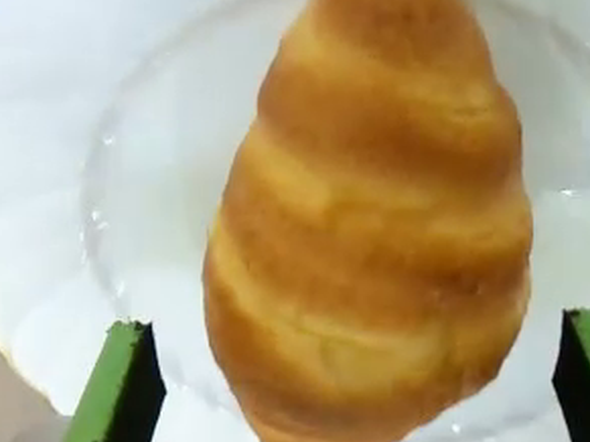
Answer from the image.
Question: i need the depth for the plate at (41, 100)
(in millimeters)
Answer: Approx. 156 mm

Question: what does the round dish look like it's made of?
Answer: it looks like clear glass or see-through plastic.

Question: What's the distance to the spot at (359, 400) from the camera position? (in millimeters)
Answer: Approx. 137 mm

Question: How far away from the viewer does the spot at (130, 274) sit? (in millimeters)
Answer: Approx. 186 mm

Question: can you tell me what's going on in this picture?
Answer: a golden-brown, spiral-shaped pastry is sitting on a clear round plate over a white surface. two green and black gripper fingertips poke in at the lower left and right edges.

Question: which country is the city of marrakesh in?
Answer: morocco

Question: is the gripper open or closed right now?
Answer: it's open, with its two fingers spread wide apart.

Question: From the camera's viewpoint, is the bread at (367, 207) closer in than the spot at (80, 100)? Yes or no?
Answer: Yes

